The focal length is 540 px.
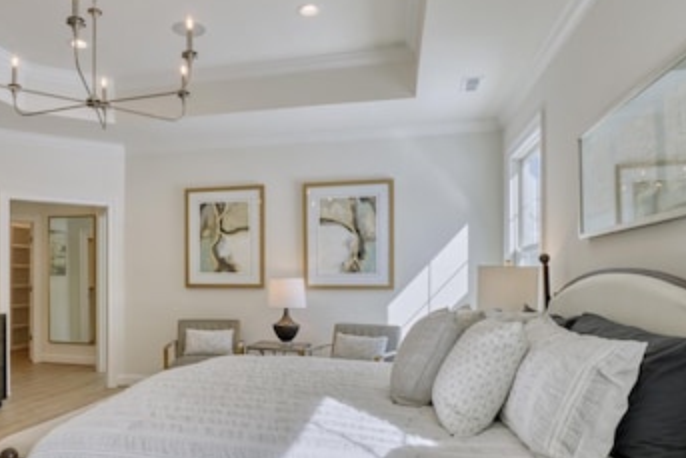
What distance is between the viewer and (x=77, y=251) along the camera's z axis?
6992 mm

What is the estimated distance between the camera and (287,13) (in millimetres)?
3681

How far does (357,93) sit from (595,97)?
199 centimetres

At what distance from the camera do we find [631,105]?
2330mm

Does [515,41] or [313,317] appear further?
[313,317]

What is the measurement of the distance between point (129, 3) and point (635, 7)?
2.71m

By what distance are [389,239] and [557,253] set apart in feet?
6.14

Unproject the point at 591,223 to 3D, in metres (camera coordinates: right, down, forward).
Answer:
(1.11, -0.01, 2.78)

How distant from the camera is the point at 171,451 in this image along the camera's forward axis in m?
1.51

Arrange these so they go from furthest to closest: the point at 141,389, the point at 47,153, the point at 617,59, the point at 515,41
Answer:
the point at 47,153
the point at 515,41
the point at 617,59
the point at 141,389

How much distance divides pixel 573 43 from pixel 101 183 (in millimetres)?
4287

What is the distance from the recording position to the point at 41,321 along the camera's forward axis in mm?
6913

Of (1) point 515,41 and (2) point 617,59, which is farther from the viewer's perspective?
(1) point 515,41

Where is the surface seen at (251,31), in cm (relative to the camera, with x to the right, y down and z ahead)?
(-68, -139, 390)

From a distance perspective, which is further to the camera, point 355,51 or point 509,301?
point 355,51

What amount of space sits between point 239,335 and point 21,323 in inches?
164

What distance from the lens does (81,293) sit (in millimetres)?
6904

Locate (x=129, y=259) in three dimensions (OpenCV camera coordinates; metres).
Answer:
(-2.31, 0.32, 5.47)

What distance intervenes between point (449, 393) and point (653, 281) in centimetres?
75

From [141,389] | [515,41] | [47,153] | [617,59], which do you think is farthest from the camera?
[47,153]

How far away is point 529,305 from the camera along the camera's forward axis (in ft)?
12.2

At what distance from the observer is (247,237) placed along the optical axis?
531 centimetres

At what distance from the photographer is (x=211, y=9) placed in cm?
354
